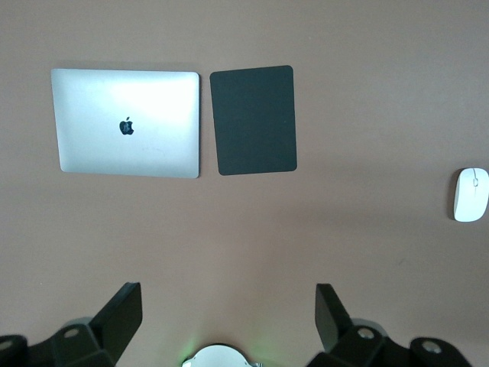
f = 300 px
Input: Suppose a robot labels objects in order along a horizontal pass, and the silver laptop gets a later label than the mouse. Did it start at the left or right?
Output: Right
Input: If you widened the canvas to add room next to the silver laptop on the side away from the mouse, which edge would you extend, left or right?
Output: Left
